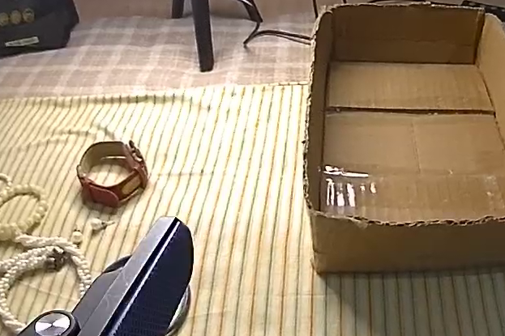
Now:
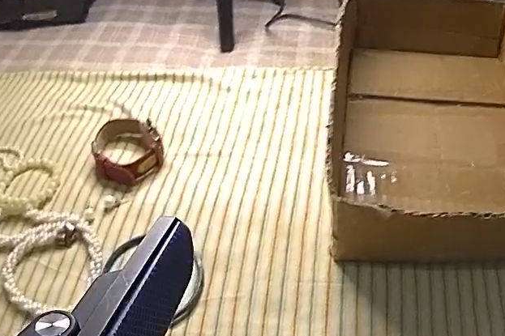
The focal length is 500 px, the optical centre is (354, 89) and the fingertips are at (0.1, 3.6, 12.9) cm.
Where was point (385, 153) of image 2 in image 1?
[364, 165]
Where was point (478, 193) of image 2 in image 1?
[457, 201]
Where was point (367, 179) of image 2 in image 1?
[347, 191]
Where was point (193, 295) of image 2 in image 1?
[181, 311]
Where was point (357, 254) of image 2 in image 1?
[339, 266]
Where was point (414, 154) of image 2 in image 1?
[393, 164]
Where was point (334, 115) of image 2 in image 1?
[310, 129]
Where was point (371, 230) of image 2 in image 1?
[351, 242]
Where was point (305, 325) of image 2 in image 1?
out of view
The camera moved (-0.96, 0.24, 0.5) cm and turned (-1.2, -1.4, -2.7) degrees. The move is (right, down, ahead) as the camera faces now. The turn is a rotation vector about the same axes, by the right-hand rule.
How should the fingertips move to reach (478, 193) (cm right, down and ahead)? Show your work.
Match in image 1: (457, 201)
Lens distortion: too large to triangulate
Estimated depth ≈ 35.3 cm
Right of the camera ≈ 9.1 cm
Down from the camera ≈ 7.7 cm
From the fingertips = (right, down, depth) - fingertips = (9.1, 7.7, 35.3) - (0.1, 3.6, 12.9) = (9.0, 4.1, 22.4) cm
Between the fingers? no
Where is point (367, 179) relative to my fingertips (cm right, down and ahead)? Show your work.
Match in image 1: (347, 191)
Lens distortion: too large to triangulate
Estimated depth ≈ 36.2 cm
Right of the camera = (x - centre x) · depth / focal length = (367 - 354) · 36.2 / 500 = 0.9 cm
Down from the camera = (y - centre y) · depth / focal length = (179 - 89) · 36.2 / 500 = 6.5 cm
From the fingertips = (right, down, depth) - fingertips = (0.9, 6.5, 36.2) - (0.1, 3.6, 12.9) = (0.8, 2.9, 23.3) cm
Between the fingers? no
